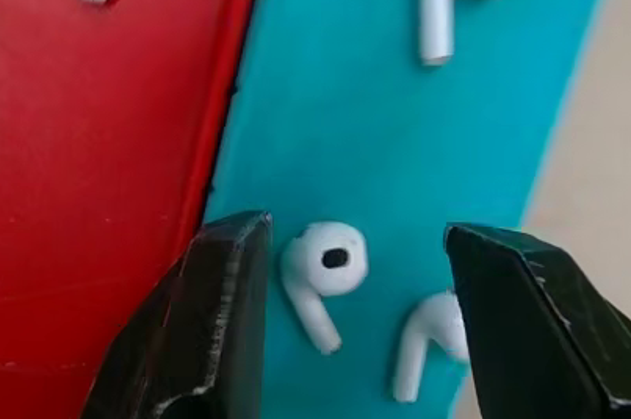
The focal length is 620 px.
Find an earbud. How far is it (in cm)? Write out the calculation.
Pixel: (323, 265)
Edges: (302, 323), (340, 224)
Size in pixels = √((340 − 302)² + (323 − 224)²) = 106 px
Physical size ≈ 2.2 cm
Depth = focal length × physical size ÷ size in pixels = 620 × 2.2 ÷ 106 = 12.9 cm
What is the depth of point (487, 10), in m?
0.119
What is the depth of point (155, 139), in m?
0.113
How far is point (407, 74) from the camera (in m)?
0.119
